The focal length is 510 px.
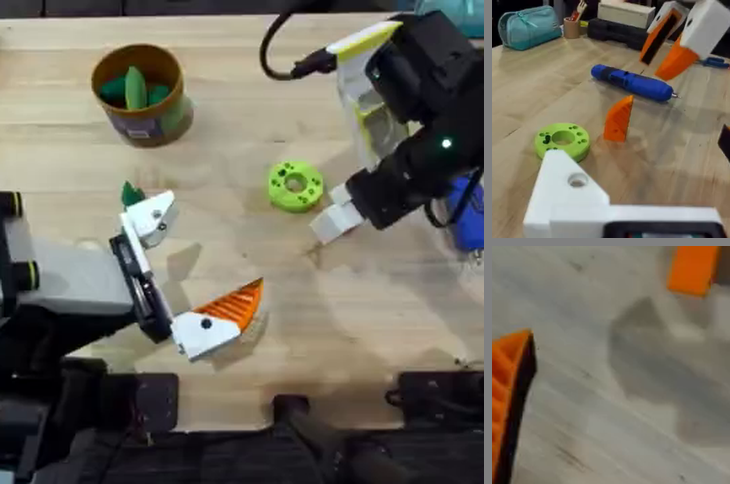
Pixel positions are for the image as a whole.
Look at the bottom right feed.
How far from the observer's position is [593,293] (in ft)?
1.14

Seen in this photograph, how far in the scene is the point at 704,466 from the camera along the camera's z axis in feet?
1.20

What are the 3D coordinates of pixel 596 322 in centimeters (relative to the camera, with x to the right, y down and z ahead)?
(-1.0, -3.0, 35.5)

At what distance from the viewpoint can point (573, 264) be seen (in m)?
0.35

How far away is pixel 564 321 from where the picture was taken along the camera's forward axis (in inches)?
14.12

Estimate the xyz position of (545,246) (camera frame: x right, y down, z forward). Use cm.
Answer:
(-4.5, -8.1, 34.8)

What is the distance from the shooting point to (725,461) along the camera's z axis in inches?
14.20

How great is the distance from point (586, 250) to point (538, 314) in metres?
0.06

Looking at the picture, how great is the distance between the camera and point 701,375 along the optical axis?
34.9 centimetres

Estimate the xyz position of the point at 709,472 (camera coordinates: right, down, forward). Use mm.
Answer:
(71, 76, 365)

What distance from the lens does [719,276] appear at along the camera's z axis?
1.066ft

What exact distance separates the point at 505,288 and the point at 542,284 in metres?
0.03

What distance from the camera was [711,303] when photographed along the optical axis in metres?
0.33

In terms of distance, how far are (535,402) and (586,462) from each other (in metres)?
0.06

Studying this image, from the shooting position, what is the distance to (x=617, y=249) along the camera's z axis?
1.105ft

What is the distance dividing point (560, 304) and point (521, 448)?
0.377 ft
